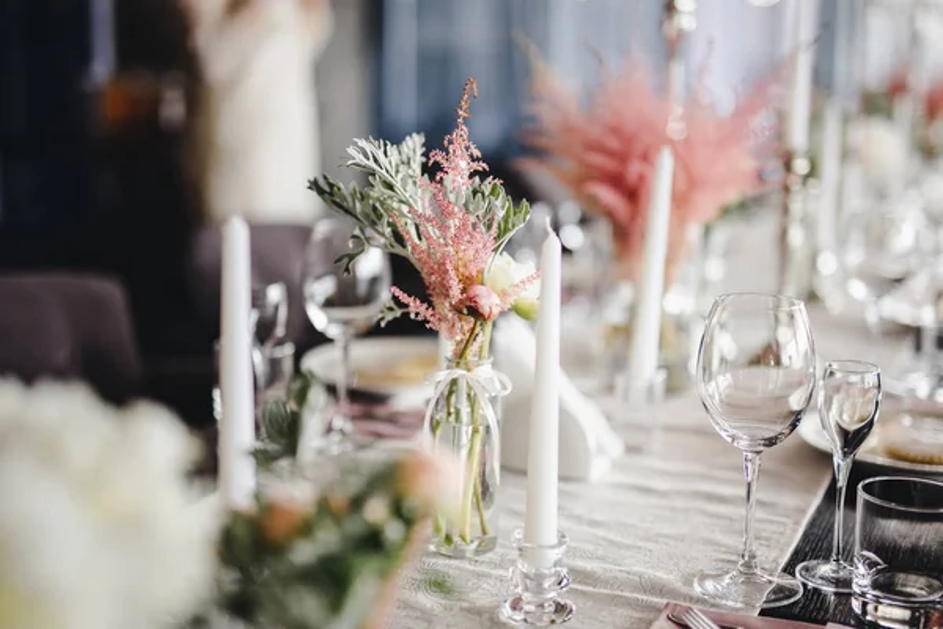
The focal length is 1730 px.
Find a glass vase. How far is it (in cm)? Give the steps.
Location: (470, 452)
Edges: (467, 555), (469, 359)
Size in pixels = sqrt((469 - 467)^2 + (555 - 359)^2) = 196 px
Physical size: about 14.8 cm
Depth = focal length * physical size / size in pixels = 1730 * 14.8 / 196 = 130.6 cm
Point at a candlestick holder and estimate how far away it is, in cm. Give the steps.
Location: (796, 230)
Edges: (796, 154), (797, 297)
Size in pixels = sqrt((797 - 796)^2 + (297 - 154)^2) = 143 px
Physical size: about 17.5 cm
Depth = focal length * physical size / size in pixels = 1730 * 17.5 / 143 = 211.7 cm
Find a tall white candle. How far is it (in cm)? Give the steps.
Location: (546, 412)
Edges: (539, 566), (549, 224)
Size in pixels = sqrt((549 - 539)^2 + (566 - 224)^2) = 342 px
Physical size: about 23.2 cm
Depth = focal length * physical size / size in pixels = 1730 * 23.2 / 342 = 117.4 cm
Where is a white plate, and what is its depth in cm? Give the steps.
Location: (382, 367)
Edges: (302, 360), (437, 368)
Size in pixels = sqrt((437 - 302)^2 + (368 - 360)^2) = 135 px
Physical size: about 14.0 cm
Depth = focal length * physical size / size in pixels = 1730 * 14.0 / 135 = 179.4 cm
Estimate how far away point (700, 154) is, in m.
1.701
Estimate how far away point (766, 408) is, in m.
1.265
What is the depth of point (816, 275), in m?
2.325
